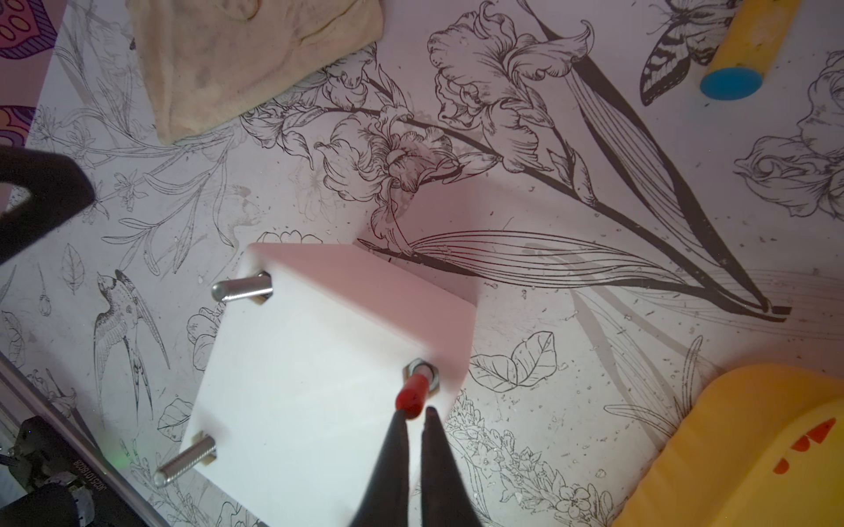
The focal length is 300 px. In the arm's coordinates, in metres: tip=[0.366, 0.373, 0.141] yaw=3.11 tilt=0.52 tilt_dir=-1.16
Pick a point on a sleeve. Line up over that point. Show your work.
Sleeve: pixel (413, 395)
Spot straight below the gripper: (427, 401)
Gap right in the image ≈ -0.001 m
Gap up in the image ≈ 0.009 m
Image right, in the arm's axes = (cos(yaw), sin(yaw)) = (cos(3.11), sin(3.11)) = (-1.000, 0.032)
Image up, in the arm's axes = (-sin(yaw), cos(yaw)) = (-0.032, -1.000)
Move = gap right × image right + gap up × image up = -0.001 × (-1.000, 0.032) + 0.009 × (-0.032, -1.000) = (0.001, -0.009) m
Target = tip + move = (0.366, 0.373) + (0.001, -0.009) = (0.367, 0.364) m
Length of the move = √(0.001² + (-0.009)²) = 0.009 m
Lined up before the move (within 0.02 m)? 0.009 < 0.02, so yes
